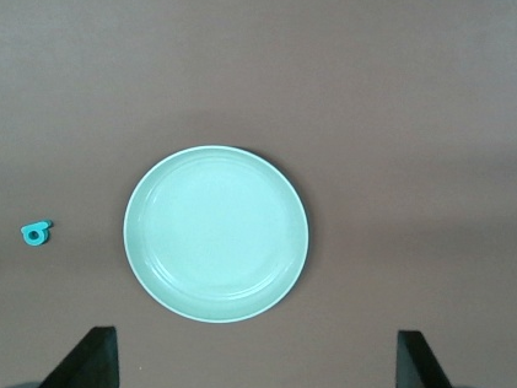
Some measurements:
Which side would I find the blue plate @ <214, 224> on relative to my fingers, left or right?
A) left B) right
A
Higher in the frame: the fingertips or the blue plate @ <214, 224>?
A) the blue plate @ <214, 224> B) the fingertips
A
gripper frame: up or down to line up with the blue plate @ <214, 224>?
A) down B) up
A
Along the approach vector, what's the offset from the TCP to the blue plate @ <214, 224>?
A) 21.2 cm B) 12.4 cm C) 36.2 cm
C
